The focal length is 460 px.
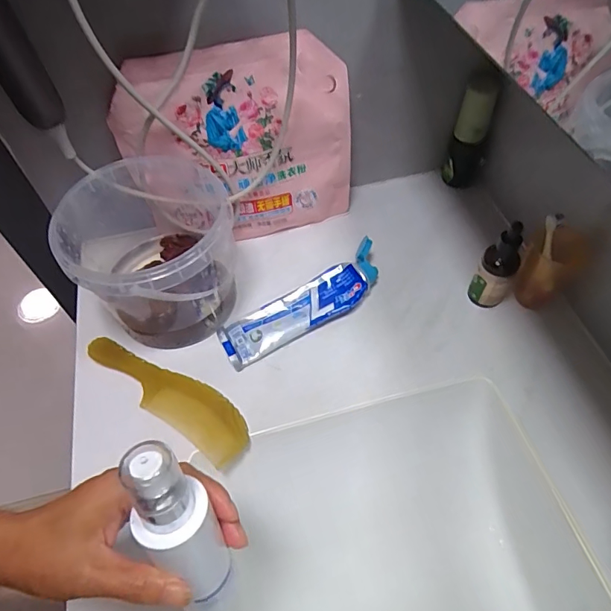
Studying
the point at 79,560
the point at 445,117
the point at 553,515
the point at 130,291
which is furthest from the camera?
the point at 445,117

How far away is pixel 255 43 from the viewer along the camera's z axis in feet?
1.422

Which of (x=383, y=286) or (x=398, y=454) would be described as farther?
(x=383, y=286)

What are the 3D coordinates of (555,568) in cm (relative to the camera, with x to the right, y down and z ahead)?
(24.4, 25.6, 45.0)

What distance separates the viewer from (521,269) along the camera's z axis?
1.588 ft

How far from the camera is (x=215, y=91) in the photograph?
0.447 m

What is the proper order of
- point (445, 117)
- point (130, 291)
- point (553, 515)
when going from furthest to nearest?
point (445, 117) > point (553, 515) > point (130, 291)

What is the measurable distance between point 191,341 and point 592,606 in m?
0.468

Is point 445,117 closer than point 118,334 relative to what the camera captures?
No

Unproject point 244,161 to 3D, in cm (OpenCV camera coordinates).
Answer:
(-6.7, -15.6, 50.0)

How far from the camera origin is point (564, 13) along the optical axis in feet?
1.601

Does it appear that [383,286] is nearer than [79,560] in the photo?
No

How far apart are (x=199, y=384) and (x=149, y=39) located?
1.170ft

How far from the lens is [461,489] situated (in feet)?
1.577

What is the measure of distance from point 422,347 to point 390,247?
14.9cm

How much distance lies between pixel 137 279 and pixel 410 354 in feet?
0.925

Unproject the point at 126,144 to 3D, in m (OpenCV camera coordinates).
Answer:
(-0.192, -0.173, 0.494)

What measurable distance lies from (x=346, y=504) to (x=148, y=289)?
299 millimetres

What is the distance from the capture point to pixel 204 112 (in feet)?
1.493

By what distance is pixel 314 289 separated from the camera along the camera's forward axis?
514mm

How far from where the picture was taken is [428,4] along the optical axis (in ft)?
1.499

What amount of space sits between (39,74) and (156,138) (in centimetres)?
12.4

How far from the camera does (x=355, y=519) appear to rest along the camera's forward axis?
48.5 centimetres
